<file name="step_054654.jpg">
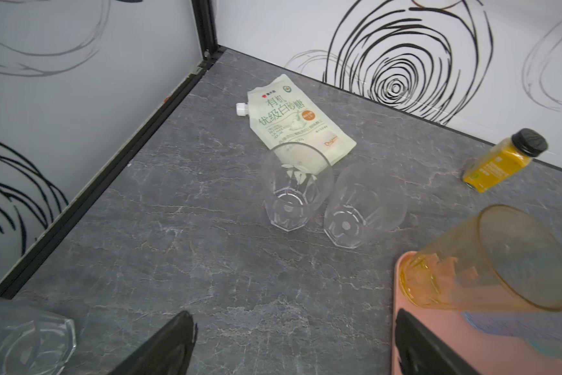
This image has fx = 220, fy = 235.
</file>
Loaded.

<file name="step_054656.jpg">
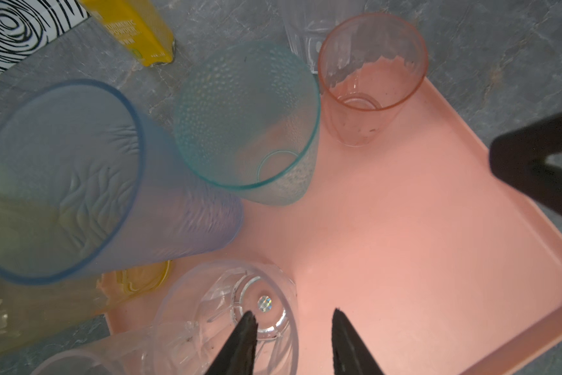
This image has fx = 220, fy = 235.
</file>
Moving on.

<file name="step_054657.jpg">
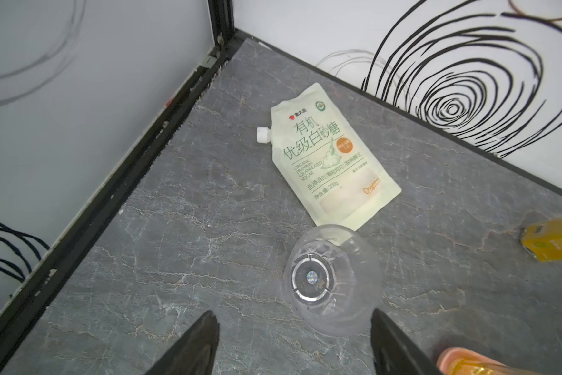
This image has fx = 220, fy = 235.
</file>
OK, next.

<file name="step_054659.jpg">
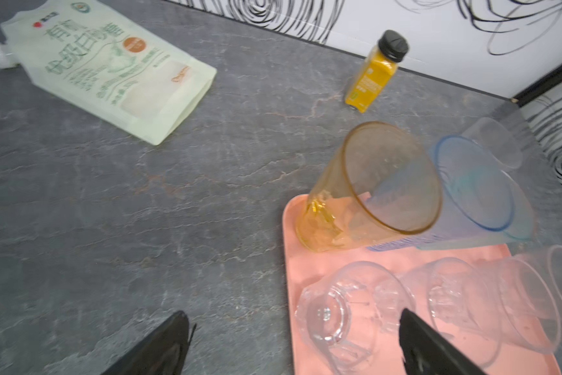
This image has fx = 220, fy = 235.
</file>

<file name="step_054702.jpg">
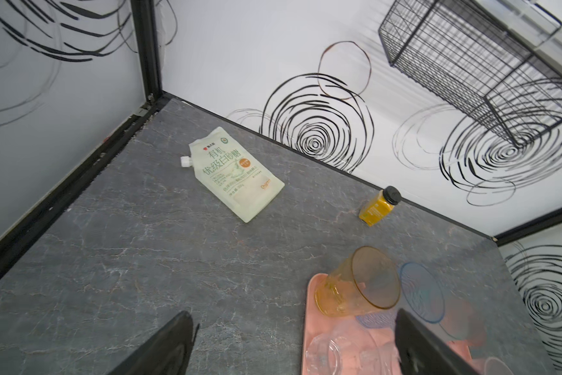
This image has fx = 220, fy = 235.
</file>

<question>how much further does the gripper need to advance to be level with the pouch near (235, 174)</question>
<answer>~37.8 cm</answer>
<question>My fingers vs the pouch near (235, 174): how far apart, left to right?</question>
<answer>Left: 12.4 cm</answer>
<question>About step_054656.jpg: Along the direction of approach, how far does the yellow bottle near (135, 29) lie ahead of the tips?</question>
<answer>~21.6 cm</answer>
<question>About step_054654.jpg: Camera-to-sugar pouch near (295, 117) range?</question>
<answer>~39.3 cm</answer>
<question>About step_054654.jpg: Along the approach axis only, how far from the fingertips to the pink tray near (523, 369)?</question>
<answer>~8.6 cm</answer>
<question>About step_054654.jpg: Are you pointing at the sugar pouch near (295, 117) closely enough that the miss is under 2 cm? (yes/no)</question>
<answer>No</answer>
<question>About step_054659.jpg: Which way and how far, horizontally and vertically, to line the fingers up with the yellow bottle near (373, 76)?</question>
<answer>Right: 12.1 cm, up: 9.3 cm</answer>
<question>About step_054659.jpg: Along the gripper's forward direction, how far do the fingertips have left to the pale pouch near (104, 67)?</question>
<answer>~23.0 cm</answer>
